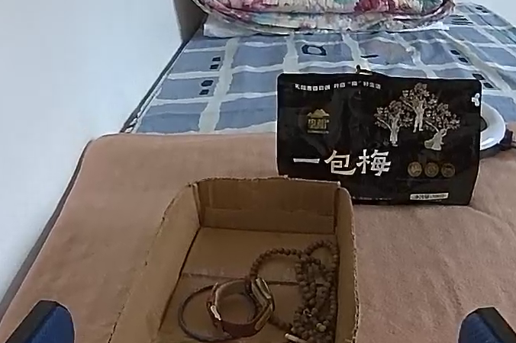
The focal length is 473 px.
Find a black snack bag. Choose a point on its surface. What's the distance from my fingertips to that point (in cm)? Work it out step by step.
Where the fingertips would meet: pixel (259, 297), depth ≈ 13.1 cm
Black snack bag: pixel (378, 150), depth ≈ 52.5 cm
Ahead = object depth - fingertip depth = 52.5 - 13.1 = 39.4 cm
Right of the fingertips ≈ 13.4 cm
Down from the fingertips ≈ -6.3 cm
Distance = sqrt(ahead^2 + right^2 + down^2) = sqrt(39.4^2 + 13.4^2 + (-6.3)^2) = 42.1 cm
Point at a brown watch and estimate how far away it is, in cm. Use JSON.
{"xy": [239, 305], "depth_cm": 42.0}
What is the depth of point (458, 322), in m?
0.39
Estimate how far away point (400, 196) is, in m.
0.53
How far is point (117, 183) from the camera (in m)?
0.61
